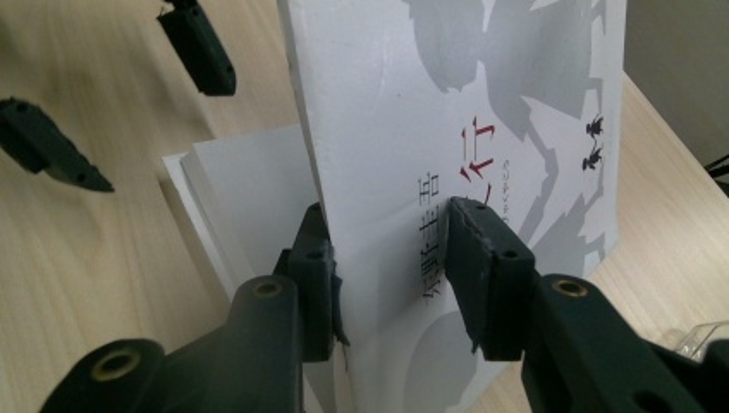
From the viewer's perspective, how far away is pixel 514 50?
0.130 metres

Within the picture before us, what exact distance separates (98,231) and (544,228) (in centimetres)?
20.4

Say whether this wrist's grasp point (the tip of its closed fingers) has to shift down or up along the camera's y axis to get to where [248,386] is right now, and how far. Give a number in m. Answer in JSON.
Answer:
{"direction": "down", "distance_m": 0.017}

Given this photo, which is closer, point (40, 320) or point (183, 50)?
point (40, 320)

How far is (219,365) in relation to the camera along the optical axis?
0.051m

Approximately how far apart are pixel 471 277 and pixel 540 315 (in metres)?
0.019

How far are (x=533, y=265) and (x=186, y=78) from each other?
0.211 metres

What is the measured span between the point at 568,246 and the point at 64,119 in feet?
0.861

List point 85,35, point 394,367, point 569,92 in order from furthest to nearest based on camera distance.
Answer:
point 85,35 > point 569,92 > point 394,367

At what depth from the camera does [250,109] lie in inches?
8.59

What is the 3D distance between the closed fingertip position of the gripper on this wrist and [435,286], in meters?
0.022

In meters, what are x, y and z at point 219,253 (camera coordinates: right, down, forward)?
(-0.069, 0.023, 0.177)

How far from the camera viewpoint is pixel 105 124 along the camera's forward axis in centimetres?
18.4

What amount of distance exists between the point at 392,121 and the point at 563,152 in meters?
0.129

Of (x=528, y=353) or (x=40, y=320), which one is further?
(x=40, y=320)

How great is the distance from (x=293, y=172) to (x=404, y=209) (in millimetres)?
129

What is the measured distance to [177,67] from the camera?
212mm

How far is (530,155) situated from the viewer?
16.2 centimetres

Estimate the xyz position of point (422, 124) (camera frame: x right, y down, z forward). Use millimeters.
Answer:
(14, -20, 93)

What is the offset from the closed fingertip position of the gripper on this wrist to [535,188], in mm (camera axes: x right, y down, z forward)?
(69, -15, 57)

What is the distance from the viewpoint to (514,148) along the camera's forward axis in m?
0.149

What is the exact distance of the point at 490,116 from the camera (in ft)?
0.415

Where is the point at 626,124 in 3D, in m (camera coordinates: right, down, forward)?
(0.259, -0.080, 0.365)

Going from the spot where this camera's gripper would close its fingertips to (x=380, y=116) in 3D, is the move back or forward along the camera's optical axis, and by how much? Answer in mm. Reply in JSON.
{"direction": "back", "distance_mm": 28}

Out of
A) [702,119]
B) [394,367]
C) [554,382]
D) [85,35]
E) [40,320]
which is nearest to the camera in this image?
[554,382]

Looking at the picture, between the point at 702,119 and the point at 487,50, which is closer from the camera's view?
the point at 487,50

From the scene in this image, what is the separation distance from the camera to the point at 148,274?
0.162 m
